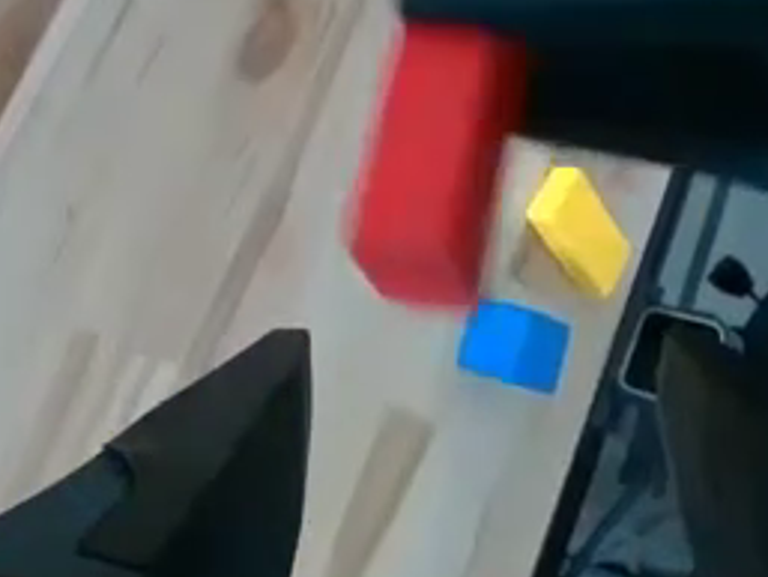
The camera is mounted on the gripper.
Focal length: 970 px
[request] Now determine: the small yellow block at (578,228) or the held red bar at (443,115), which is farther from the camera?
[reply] The small yellow block is more distant.
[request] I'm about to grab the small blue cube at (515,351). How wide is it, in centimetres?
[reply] Approximately 4.3 centimetres.
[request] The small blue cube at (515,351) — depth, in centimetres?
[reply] Depth: 38.8 centimetres.
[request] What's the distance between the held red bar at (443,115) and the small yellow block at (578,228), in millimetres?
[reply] They're about 300 millimetres apart.
